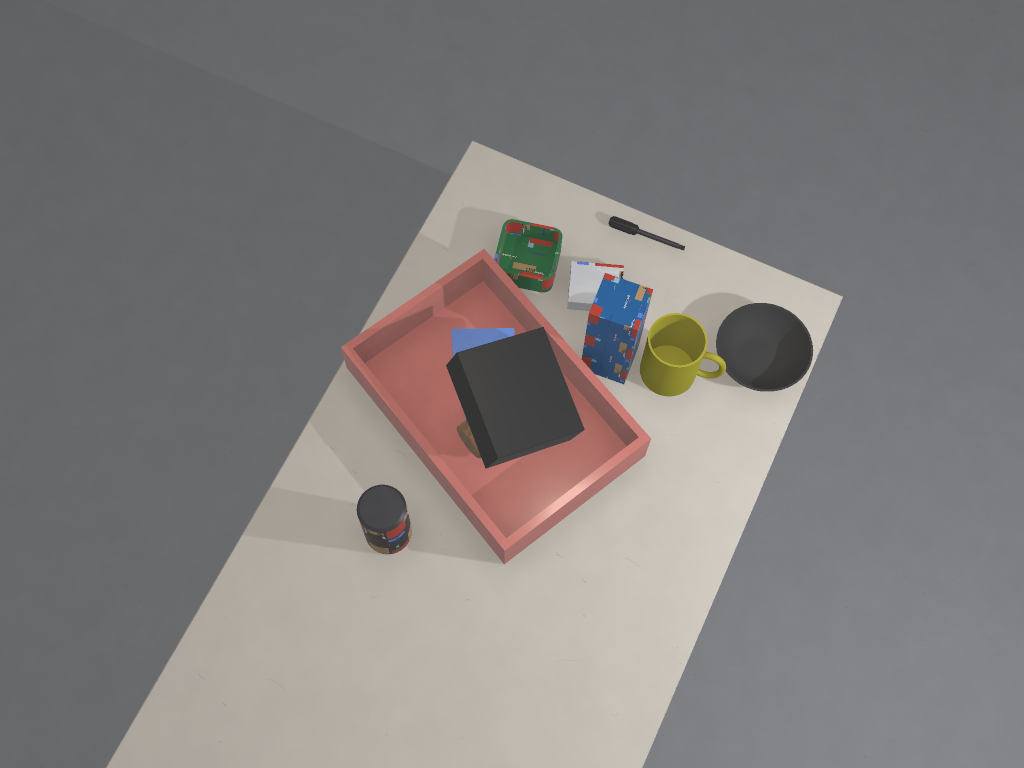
### Hey, which is nearer the camera, pixel (322,360) or the box seen at (615,327)?
box seen at (615,327)

### How far off is the screwdriver seen at (636,230) from whoever took this picture? Use m. Number only.
1.94

### Which one is deeper in the image, pixel (689,317) or pixel (176,149)?
pixel (176,149)

### Is the separation between the mug seen at (676,348) and the camera under 1 m? Return a boolean.
false

### depth of pixel (495,506)
Use m. Number only.
1.78

### Which is further off, pixel (797,611) or pixel (742,487)?
pixel (797,611)

### Is the gap between the camera and pixel (302,290) smaller than 6 m? Return a boolean.
true

